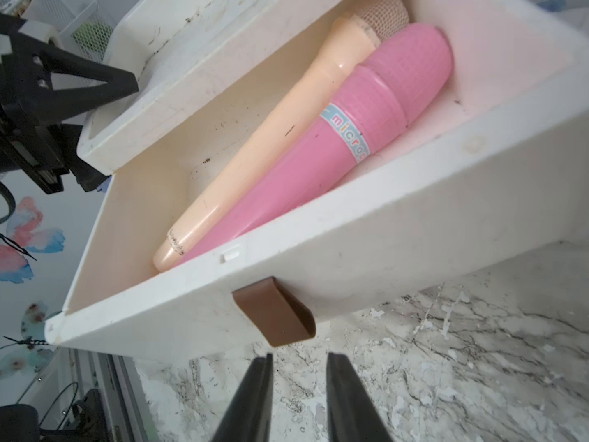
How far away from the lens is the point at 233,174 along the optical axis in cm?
18.8

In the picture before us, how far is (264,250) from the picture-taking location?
0.10 meters

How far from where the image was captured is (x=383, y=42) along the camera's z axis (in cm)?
15.2

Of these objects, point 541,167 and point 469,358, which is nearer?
point 541,167

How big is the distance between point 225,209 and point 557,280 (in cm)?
27.1

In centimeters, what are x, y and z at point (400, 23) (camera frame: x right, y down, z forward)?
(6.2, -10.8, 16.0)

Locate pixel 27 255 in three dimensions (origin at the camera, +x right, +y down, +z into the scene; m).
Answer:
(-0.500, 0.061, 0.511)

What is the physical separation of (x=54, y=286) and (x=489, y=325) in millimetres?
721

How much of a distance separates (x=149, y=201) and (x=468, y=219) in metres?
0.23

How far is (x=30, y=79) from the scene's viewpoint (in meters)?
0.18

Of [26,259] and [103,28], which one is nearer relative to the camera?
[103,28]

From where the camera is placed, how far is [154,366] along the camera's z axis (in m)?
0.42

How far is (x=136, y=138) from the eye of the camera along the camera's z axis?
0.612 ft

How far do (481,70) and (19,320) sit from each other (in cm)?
76.8

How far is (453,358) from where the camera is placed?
0.24 metres

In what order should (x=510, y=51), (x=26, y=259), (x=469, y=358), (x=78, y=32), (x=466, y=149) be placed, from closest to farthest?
(x=466, y=149)
(x=510, y=51)
(x=469, y=358)
(x=78, y=32)
(x=26, y=259)

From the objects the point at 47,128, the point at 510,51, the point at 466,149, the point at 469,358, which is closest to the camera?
the point at 466,149

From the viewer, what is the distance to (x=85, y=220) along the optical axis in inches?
21.99

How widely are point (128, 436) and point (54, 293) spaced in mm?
338

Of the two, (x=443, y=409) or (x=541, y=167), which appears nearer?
(x=541, y=167)

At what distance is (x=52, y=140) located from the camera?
211 millimetres

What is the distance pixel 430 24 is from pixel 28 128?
26.6 cm

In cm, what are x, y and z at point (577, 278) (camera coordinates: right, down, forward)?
(22.6, 4.3, 22.2)
